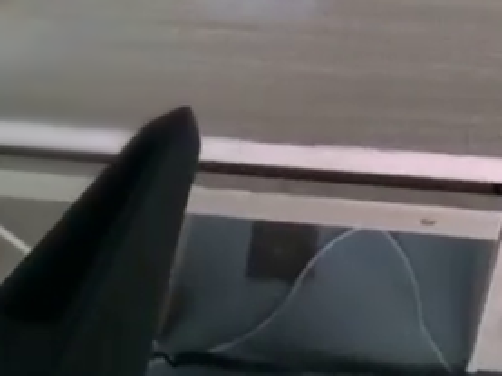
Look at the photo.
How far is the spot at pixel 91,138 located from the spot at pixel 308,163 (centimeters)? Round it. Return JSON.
{"result_cm": 14}
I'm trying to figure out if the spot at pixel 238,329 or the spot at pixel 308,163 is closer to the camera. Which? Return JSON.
{"result": "spot at pixel 308,163"}
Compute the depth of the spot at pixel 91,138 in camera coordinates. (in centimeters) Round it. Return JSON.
{"result_cm": 43}
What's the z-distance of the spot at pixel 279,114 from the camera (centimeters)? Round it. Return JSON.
{"result_cm": 41}
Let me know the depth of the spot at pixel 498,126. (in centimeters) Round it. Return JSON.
{"result_cm": 37}
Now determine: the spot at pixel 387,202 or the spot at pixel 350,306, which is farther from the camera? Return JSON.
{"result": "spot at pixel 350,306"}
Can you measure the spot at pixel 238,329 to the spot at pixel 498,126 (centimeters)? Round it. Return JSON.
{"result_cm": 76}
